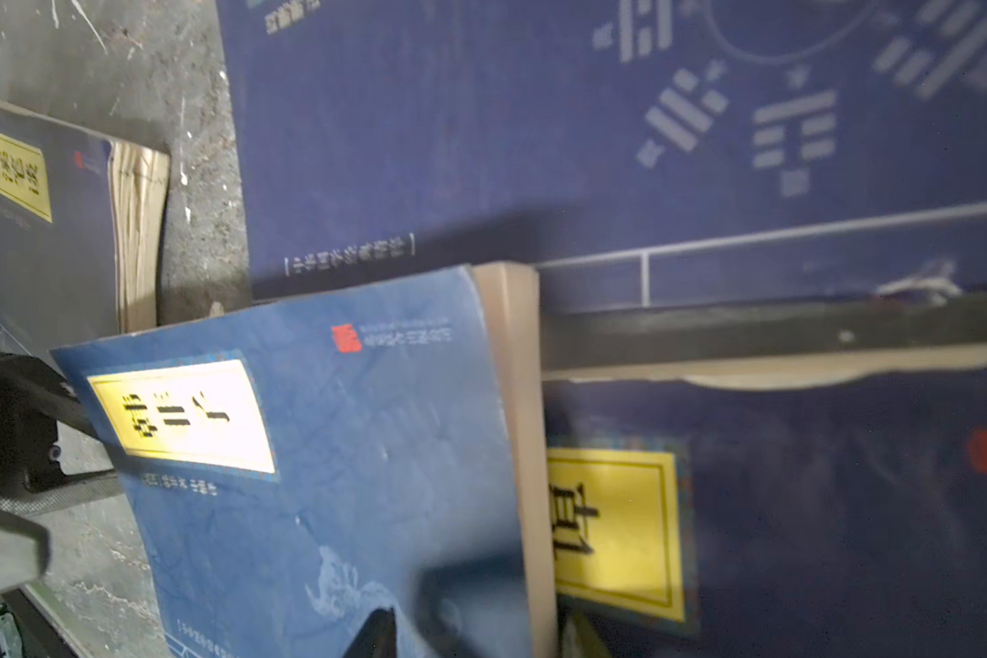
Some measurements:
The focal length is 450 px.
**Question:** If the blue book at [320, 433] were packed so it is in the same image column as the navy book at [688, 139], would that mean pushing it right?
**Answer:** yes

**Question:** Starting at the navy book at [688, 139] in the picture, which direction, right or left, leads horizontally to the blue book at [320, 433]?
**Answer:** left

